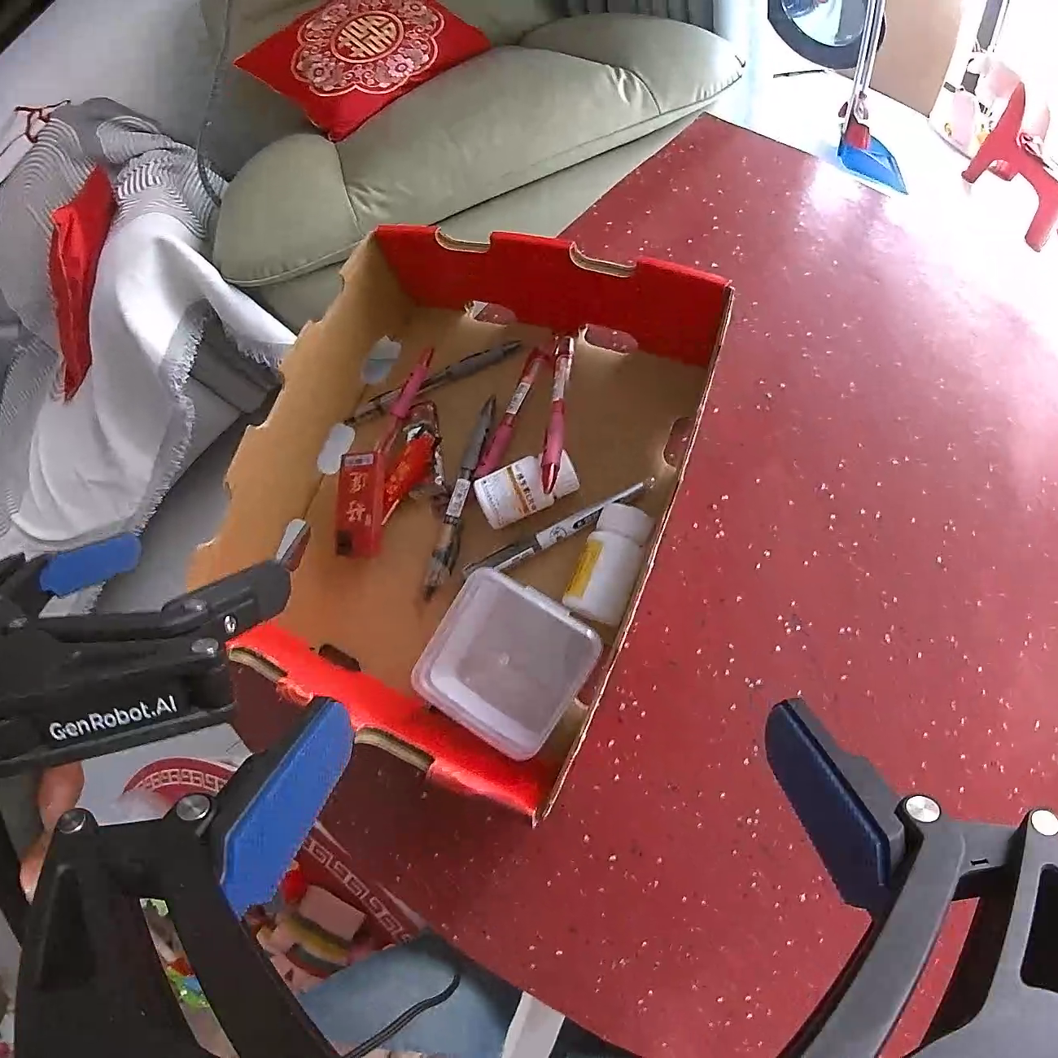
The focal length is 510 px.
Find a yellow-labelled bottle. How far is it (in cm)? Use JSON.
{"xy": [609, 561], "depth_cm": 26.7}
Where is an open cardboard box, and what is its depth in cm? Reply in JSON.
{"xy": [552, 260], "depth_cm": 26.4}
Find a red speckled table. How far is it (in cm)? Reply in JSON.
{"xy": [877, 487], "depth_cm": 28.7}
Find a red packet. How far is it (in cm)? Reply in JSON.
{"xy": [360, 505], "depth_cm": 30.4}
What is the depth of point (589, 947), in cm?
25.6
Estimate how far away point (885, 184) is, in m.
0.333
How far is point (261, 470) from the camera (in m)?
0.279
